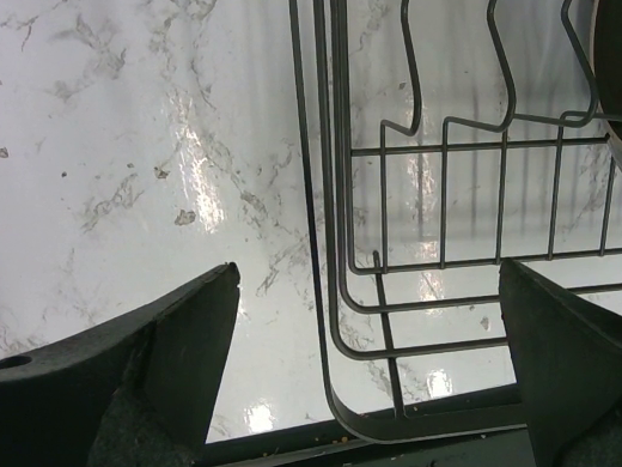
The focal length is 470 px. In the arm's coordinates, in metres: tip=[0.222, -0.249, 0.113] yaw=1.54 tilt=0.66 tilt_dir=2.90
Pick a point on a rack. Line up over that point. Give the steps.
Rack: pixel (340, 181)
Where the gripper would land: (338, 207)
Gap right in the image ≈ 0.002 m
Gap up in the image ≈ 0.015 m
Image right, in the arm's axes = (cos(yaw), sin(yaw)) = (cos(1.54), sin(1.54)) = (0.031, 1.000)
Image up, in the arm's axes = (-sin(yaw), cos(yaw)) = (-1.000, 0.031)
Move = gap right * image right + gap up * image up = 0.002 * (0.031, 1.000) + 0.015 * (-1.000, 0.031) = (-0.015, 0.002) m
Target = tip + move = (0.222, -0.249) + (-0.015, 0.002) = (0.207, -0.247) m
Distance to move = sqrt((-0.015)^2 + 0.002^2) = 0.015 m
Lined up before the move (within 0.02 m)? 0.015 < 0.02, so yes
